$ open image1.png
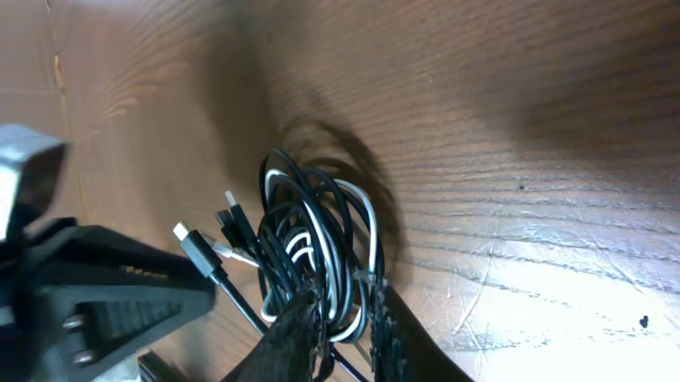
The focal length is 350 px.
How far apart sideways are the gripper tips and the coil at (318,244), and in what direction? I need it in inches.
0.4 in left
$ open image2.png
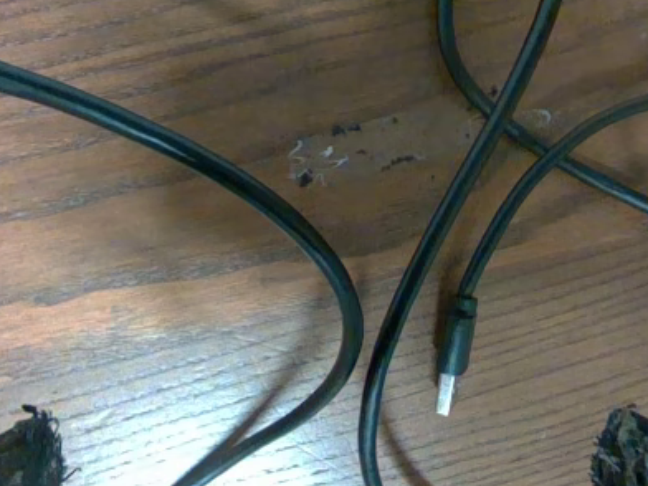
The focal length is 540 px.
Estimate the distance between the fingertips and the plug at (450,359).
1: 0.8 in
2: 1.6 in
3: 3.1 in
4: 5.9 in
3
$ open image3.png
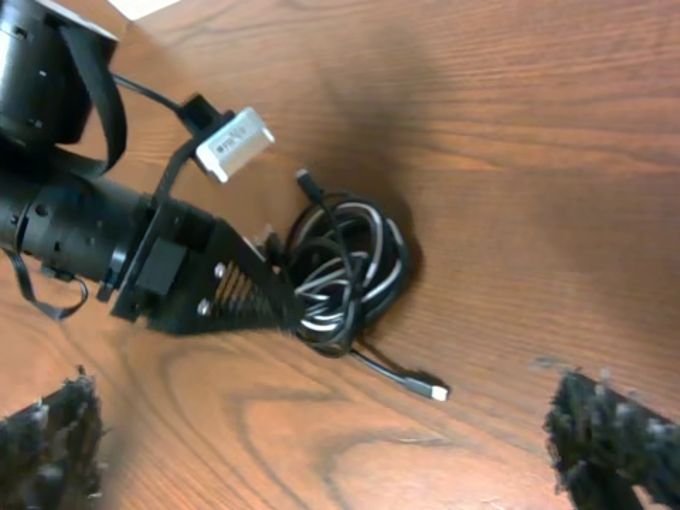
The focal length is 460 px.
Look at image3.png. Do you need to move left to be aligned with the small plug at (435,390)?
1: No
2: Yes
1
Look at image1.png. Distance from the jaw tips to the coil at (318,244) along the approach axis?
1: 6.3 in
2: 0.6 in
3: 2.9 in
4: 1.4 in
3
